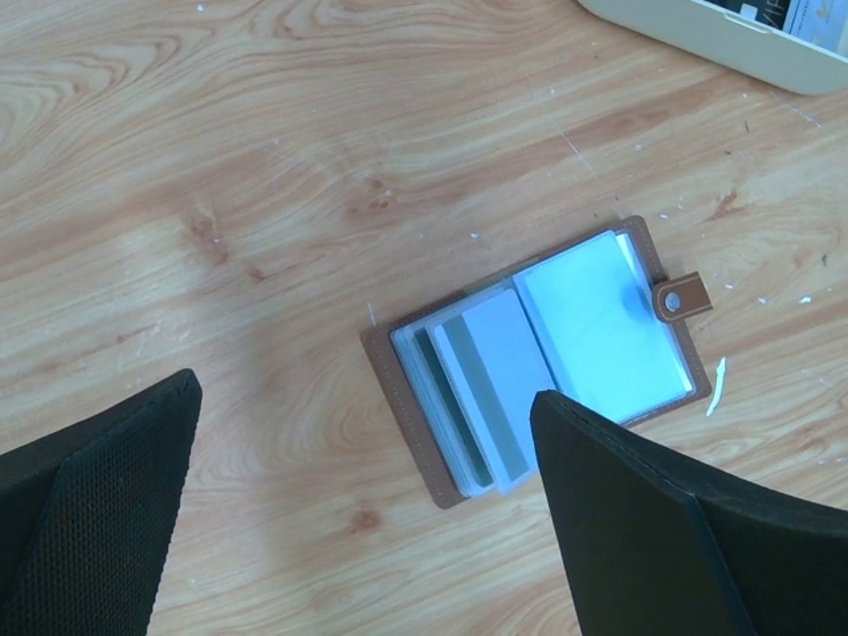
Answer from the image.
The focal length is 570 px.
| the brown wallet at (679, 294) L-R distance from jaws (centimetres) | right 15 |
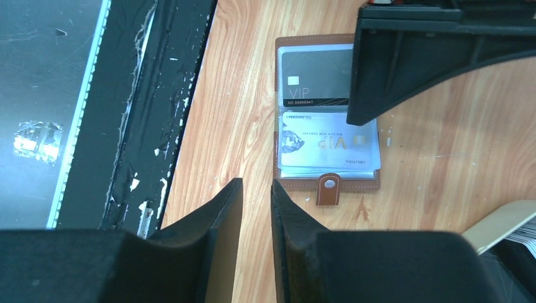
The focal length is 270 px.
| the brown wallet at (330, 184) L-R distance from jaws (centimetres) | right 6 |
